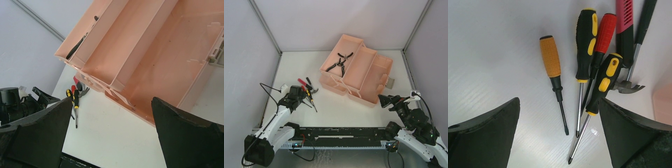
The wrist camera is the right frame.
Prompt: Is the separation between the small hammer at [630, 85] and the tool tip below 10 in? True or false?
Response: True.

